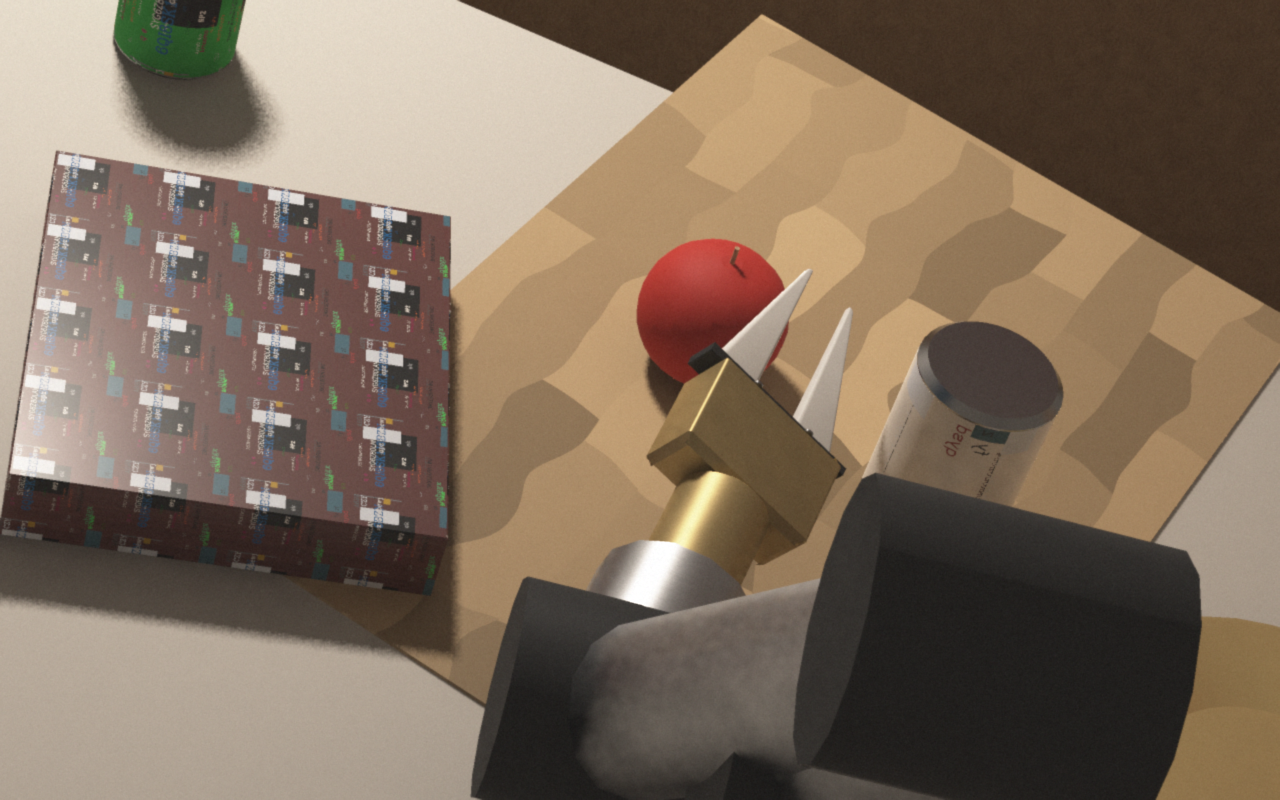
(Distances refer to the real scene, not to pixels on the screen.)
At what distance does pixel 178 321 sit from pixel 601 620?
0.306 metres

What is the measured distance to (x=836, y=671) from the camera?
997mm

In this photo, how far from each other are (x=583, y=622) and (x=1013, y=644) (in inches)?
14.48

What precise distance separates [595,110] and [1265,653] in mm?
484

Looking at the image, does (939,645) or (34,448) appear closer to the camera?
(939,645)

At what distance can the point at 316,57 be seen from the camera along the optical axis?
5.718ft

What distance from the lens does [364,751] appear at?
4.614 ft

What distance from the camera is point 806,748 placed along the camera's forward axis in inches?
39.93

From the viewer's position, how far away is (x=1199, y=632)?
3.244 ft

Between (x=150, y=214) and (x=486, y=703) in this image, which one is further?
(x=150, y=214)

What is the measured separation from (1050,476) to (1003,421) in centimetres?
15.5

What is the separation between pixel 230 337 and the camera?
4.951ft

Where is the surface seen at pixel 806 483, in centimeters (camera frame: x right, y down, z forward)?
(7.7, 3.8, 145.6)

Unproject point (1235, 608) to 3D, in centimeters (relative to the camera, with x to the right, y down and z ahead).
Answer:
(30.4, 10.6, 161.5)

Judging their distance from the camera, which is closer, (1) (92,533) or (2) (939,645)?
(2) (939,645)

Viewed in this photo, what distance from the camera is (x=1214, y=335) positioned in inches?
69.52

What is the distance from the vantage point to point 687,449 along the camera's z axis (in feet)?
4.673
